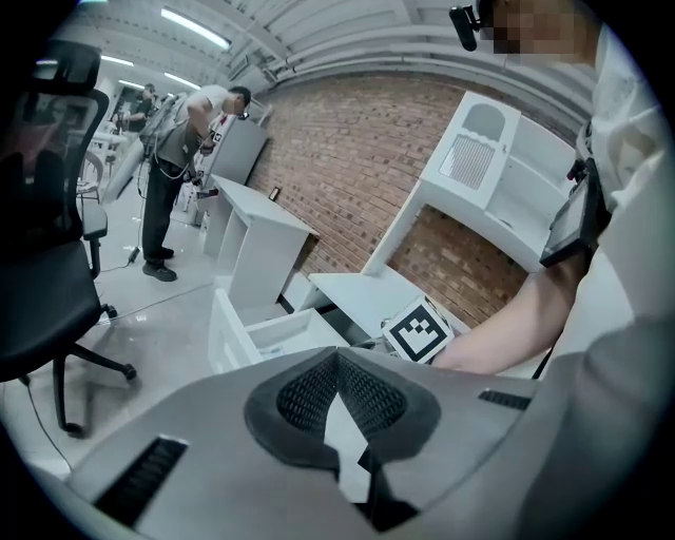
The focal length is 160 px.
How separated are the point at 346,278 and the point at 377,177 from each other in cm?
84.1

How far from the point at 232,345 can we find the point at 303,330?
326 millimetres

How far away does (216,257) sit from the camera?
1.43 meters

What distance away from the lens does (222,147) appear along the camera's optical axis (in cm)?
135.6

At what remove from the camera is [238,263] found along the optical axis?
871 millimetres

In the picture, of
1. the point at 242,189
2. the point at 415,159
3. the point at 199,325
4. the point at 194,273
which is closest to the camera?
the point at 199,325

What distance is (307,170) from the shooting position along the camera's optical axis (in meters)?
1.35

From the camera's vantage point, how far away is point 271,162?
166.8 cm

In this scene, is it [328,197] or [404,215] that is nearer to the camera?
[404,215]

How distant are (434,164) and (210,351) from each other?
99.3cm

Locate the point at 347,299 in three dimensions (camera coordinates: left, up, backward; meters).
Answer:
(-0.031, -0.084, -0.439)

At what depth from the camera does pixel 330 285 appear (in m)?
0.46

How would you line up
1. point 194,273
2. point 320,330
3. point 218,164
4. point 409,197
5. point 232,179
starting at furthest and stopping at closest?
1. point 232,179
2. point 218,164
3. point 194,273
4. point 409,197
5. point 320,330

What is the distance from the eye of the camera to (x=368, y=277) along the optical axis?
760mm

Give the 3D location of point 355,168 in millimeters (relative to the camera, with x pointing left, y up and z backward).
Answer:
(-149, 772, -1095)

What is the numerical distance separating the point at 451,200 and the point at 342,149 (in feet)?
3.35

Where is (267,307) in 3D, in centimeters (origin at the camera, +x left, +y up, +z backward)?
(58.8, -32.8, -127.5)

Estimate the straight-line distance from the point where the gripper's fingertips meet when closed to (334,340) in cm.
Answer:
40.0

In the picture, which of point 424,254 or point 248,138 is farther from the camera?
point 248,138

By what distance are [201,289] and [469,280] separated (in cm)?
180.0

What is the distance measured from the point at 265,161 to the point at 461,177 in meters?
2.15

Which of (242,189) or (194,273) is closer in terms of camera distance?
(194,273)

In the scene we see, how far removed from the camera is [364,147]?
3.459ft

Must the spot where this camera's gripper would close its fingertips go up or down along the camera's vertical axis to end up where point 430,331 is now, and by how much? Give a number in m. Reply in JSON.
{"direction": "down", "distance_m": 0.021}

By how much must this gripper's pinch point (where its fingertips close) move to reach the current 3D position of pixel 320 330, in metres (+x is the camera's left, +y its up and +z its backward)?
(0.061, -0.148, -0.389)

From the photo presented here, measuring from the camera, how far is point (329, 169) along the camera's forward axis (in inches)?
48.05

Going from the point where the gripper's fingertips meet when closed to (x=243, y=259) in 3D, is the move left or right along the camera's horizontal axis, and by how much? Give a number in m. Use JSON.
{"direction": "left", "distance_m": 0.571}
